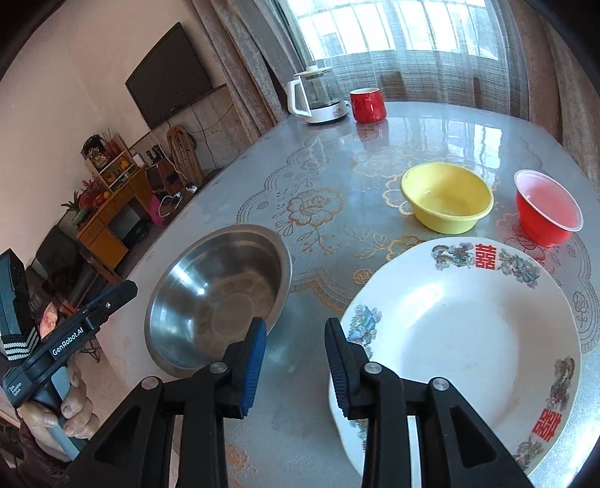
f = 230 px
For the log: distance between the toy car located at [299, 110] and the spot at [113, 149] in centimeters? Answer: No toy car in this image.
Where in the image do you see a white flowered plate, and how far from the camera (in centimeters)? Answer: [469, 330], 13 cm
